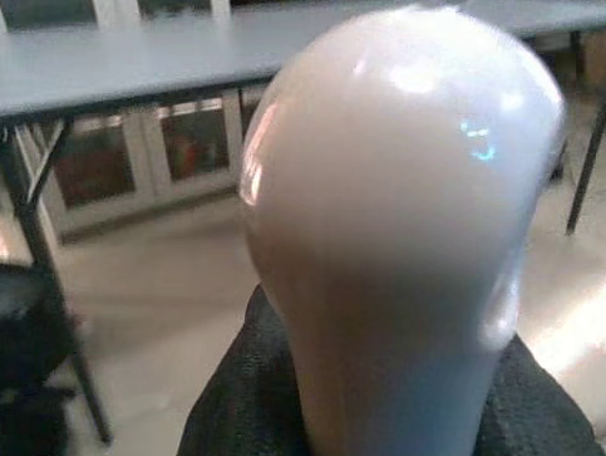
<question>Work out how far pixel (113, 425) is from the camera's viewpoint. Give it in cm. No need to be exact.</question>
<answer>100</answer>
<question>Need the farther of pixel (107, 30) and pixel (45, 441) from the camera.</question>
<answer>pixel (107, 30)</answer>
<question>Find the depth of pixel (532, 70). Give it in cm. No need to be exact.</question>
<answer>6</answer>
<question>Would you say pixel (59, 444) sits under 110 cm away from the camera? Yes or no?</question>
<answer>Yes.</answer>
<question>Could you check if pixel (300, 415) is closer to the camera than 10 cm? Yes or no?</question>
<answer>Yes.</answer>
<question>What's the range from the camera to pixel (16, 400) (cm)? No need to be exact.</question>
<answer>90</answer>
